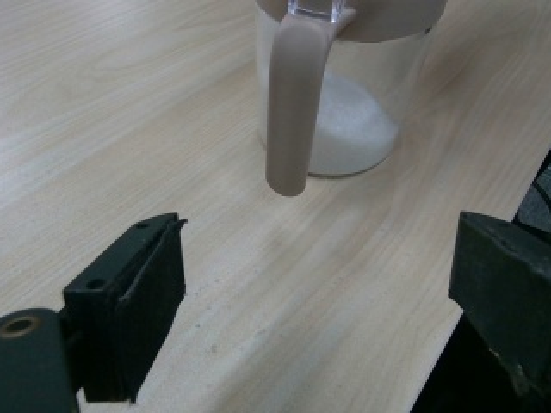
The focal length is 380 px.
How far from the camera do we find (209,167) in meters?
0.200

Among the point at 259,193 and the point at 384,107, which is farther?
the point at 259,193

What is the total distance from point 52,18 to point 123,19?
52mm

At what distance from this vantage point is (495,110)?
0.237 meters

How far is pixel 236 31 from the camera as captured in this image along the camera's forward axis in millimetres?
289

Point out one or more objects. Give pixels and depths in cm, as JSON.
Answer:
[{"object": "beige handle", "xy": [295, 104], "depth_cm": 12.5}, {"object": "jar", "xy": [346, 112], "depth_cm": 16.6}]

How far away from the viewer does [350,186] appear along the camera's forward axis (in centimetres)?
19.5

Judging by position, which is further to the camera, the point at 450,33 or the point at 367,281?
the point at 450,33

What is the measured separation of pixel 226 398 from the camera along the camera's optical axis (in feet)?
0.433

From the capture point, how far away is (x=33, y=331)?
62mm

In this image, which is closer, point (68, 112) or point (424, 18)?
point (424, 18)

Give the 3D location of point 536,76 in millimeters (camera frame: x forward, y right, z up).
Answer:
(264, 190, 95)

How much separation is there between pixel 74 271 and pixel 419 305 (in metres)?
0.147

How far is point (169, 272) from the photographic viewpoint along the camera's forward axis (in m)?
0.090

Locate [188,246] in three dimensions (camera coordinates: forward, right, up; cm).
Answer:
(17.0, -3.9, -1.8)

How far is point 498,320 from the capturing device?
75 mm

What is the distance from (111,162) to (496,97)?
24.7 centimetres

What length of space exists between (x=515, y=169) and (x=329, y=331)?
146 mm
